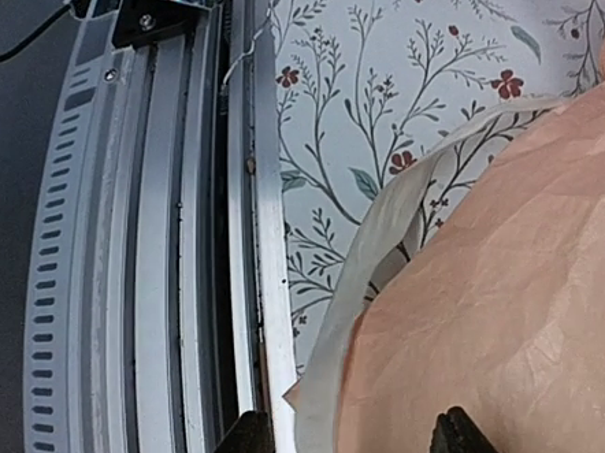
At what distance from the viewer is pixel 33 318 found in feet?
0.842

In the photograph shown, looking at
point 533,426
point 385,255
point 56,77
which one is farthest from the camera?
point 56,77

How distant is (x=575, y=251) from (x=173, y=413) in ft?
0.641

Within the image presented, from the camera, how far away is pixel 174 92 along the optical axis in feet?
0.944

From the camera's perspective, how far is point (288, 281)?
0.744ft

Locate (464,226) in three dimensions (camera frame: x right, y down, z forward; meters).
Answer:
(0.057, 0.000, 0.157)

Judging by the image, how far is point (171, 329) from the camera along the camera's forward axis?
0.234 meters

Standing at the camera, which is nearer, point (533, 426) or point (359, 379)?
point (533, 426)

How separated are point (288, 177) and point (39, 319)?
0.178 m

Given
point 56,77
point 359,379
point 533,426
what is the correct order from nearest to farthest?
point 533,426
point 359,379
point 56,77

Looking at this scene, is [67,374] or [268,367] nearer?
[268,367]

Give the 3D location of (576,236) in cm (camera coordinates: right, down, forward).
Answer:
(7.4, 0.4, 11.1)

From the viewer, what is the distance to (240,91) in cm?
28.5

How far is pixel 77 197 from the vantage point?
27.8 centimetres

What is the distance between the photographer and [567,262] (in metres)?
0.110

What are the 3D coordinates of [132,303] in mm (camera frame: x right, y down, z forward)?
(-94, 43, 244)

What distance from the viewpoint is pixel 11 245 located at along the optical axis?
0.922 feet

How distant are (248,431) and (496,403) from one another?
64mm

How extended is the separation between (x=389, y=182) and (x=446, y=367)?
0.405 ft

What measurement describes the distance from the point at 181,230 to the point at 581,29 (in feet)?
0.875

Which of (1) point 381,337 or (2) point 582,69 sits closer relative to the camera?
(1) point 381,337

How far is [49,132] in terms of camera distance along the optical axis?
30.8cm

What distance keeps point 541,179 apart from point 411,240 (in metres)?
0.088
